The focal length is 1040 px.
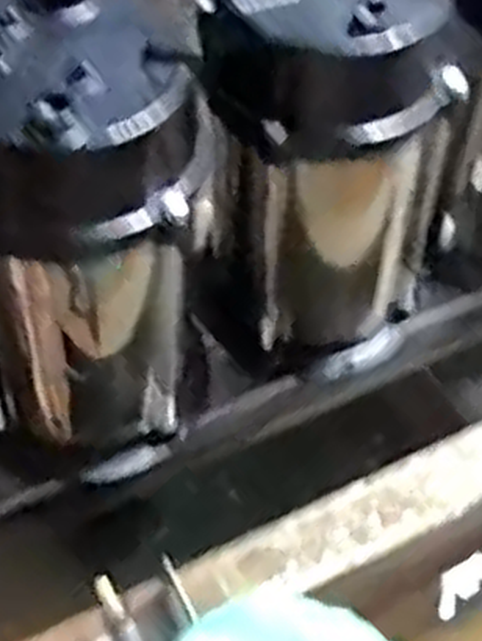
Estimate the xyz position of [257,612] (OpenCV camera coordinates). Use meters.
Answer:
(0.008, 0.133, 0.477)

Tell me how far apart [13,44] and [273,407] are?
0.989 feet

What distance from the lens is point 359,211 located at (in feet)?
2.12

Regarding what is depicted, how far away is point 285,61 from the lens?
455 mm

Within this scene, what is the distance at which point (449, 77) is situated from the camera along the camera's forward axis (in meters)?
0.50

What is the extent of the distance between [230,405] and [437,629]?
23.7 centimetres

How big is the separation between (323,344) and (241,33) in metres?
0.23

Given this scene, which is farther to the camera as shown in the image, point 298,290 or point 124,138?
point 298,290

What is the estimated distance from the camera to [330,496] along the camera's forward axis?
600mm

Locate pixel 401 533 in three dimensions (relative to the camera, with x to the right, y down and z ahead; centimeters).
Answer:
(9.0, 12.0, 58.5)

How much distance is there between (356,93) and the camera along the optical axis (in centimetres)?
46.5

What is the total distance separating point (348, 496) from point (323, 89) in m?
0.25

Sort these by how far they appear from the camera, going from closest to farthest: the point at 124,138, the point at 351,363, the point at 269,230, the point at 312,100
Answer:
the point at 124,138, the point at 312,100, the point at 269,230, the point at 351,363

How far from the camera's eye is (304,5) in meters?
0.47

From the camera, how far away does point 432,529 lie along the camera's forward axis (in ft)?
1.93

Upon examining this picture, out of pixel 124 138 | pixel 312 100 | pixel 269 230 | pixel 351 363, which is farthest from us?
pixel 351 363

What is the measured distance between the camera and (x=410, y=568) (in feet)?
2.03

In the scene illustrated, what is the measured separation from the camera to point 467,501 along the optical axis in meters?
0.60

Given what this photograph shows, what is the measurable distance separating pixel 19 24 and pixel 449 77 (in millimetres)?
204

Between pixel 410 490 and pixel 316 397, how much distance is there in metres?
0.10

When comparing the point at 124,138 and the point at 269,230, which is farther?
the point at 269,230

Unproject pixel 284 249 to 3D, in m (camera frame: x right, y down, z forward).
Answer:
(0.024, -0.040, 0.577)
